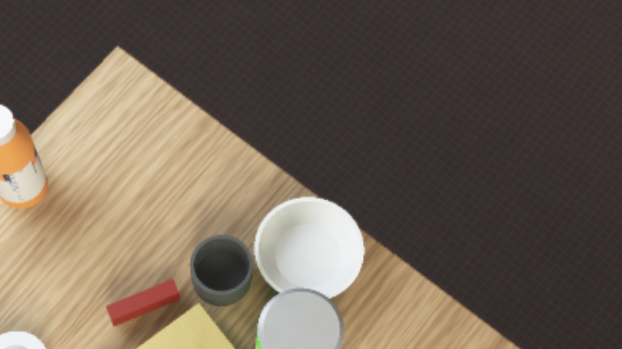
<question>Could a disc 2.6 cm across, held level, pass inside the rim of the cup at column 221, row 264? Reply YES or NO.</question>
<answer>YES.</answer>
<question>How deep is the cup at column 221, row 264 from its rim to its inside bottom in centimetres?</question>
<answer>Around 3.3 cm.</answer>
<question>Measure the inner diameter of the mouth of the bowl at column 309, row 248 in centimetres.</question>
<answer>Around 8.8 cm.</answer>
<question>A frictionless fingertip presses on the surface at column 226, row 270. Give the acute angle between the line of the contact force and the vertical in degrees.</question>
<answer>Around 0°.</answer>
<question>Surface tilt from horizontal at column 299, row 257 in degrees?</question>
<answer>Around 0°.</answer>
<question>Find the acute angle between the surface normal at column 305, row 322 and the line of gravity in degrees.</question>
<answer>Around 0°.</answer>
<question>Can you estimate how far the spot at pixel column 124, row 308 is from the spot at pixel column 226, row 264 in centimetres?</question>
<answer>Around 9.7 cm.</answer>
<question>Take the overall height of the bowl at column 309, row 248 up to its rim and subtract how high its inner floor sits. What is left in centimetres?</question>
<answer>Around 1.9 cm.</answer>
